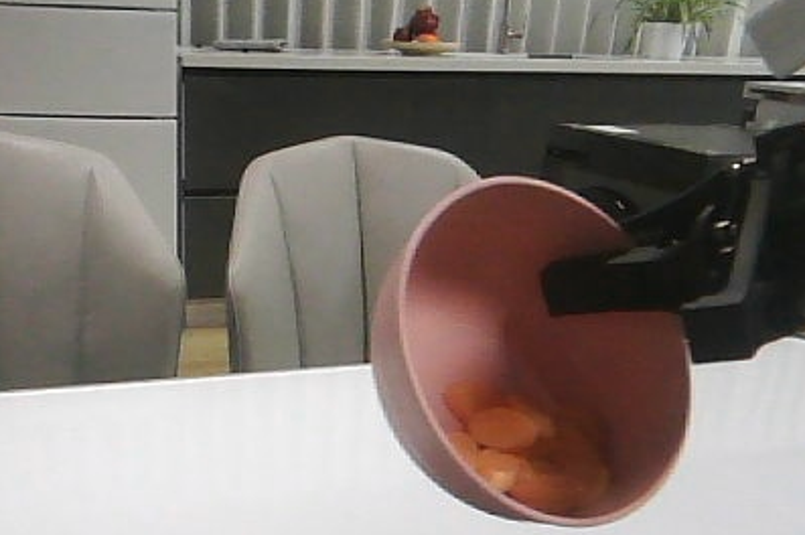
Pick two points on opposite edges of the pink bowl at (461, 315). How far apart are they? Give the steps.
Real span ≈ 12.4 cm
Opposite edges: (392, 268), (680, 448)
Span in pixels = √((680 − 392)² + (448 − 268)²) = 340 px
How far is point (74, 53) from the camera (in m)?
2.766
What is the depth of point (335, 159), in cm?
138.3
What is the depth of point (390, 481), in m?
0.755
